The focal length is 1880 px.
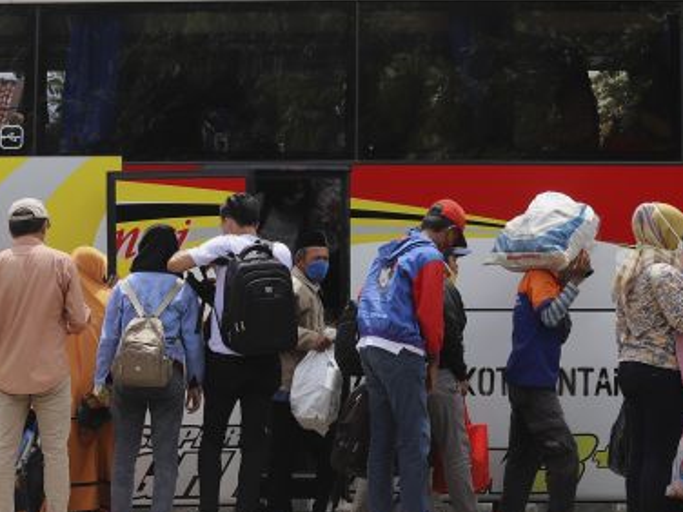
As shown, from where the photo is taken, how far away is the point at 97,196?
37.9 ft

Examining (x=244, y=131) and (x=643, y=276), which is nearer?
(x=643, y=276)

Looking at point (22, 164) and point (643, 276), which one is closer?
point (643, 276)

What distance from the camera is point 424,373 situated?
10068mm

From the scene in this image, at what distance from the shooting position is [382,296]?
33.1 ft

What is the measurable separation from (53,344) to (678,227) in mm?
3330

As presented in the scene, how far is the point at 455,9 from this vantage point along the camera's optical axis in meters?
11.5

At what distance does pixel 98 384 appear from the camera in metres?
10.2

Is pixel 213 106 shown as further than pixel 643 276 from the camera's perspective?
Yes

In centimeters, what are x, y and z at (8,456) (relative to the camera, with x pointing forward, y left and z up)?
(999, 178, -107)

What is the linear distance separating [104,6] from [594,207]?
10.7 feet

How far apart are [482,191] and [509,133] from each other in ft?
1.30

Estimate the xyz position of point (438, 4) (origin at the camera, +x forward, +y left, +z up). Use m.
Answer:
(11.53, -0.60, 1.54)

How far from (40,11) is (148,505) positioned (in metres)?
3.13

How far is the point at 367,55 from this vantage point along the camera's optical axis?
11.5 meters

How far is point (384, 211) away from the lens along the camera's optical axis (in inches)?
451

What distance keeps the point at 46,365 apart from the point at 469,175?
2.98 m

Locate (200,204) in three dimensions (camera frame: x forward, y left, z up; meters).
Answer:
(11.49, 0.86, 0.32)

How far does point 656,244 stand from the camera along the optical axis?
9.72 m

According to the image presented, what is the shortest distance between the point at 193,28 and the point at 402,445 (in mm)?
3137

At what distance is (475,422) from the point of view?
38.0 ft
